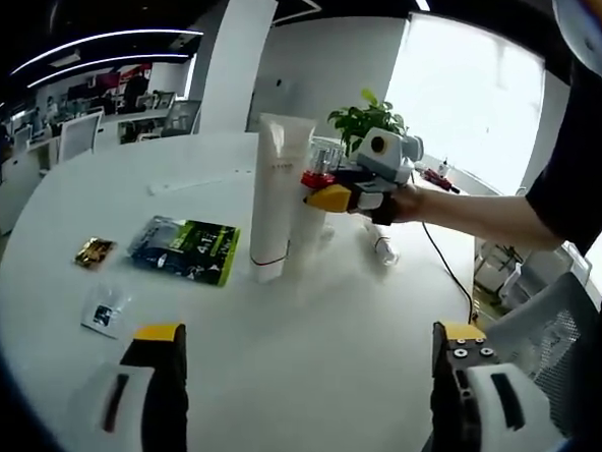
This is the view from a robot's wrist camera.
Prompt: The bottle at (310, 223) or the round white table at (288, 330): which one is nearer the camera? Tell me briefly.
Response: The round white table sits closer.

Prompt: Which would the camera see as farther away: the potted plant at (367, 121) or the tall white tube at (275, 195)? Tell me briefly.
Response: The potted plant is the farther one.

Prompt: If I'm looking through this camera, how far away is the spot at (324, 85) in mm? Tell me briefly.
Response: I'd say 2434 mm.

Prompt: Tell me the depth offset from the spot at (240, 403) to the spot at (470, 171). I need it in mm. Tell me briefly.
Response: It's 1554 mm deeper.

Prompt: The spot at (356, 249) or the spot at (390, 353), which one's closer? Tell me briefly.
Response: The spot at (390, 353) is nearer the lens.

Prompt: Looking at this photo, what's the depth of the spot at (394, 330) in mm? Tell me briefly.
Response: 221 mm from the camera.

